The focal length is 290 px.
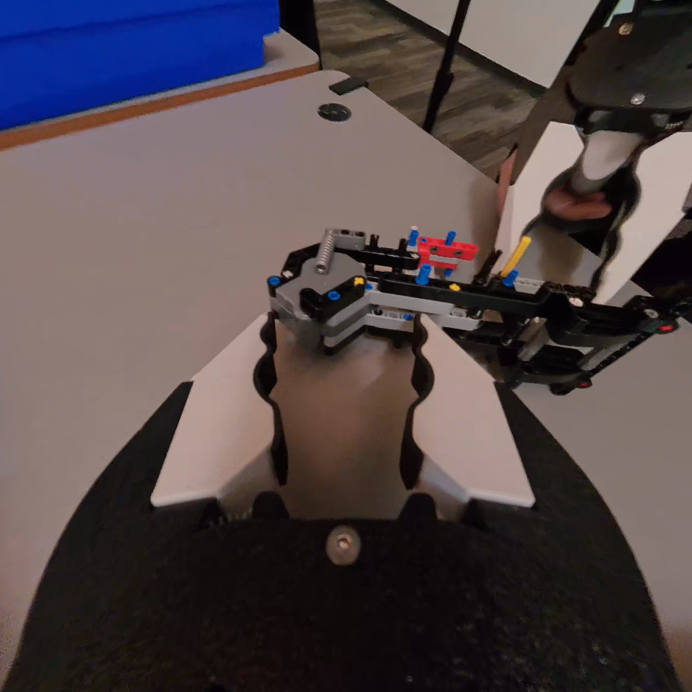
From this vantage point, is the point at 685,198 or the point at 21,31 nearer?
the point at 685,198

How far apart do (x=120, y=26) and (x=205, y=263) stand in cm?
22.4

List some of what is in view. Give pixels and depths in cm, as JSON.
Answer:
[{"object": "blue bin", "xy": [131, 48], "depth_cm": 25.1}, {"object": "lego model", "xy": [430, 296], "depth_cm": 14.3}]

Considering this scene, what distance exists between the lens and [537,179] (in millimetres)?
180

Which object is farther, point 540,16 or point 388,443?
point 540,16

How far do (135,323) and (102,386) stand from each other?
4.1cm

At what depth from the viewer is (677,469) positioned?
0.169 metres

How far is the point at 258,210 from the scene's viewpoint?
0.228 metres

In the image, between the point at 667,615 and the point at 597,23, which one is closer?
the point at 667,615

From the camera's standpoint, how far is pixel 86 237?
19.9 centimetres

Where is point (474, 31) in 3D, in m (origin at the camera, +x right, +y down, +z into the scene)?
(0.898, -2.202, 2.035)

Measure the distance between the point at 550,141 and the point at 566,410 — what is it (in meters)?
0.166

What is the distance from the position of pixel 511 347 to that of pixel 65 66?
0.398 meters

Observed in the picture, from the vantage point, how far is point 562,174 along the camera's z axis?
176 millimetres

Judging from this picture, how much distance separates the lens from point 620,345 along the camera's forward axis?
0.439ft

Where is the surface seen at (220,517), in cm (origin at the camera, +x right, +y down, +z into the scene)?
(-2.7, 3.7, 6.2)

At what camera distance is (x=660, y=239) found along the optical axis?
15.7cm

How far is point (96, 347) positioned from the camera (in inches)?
6.55
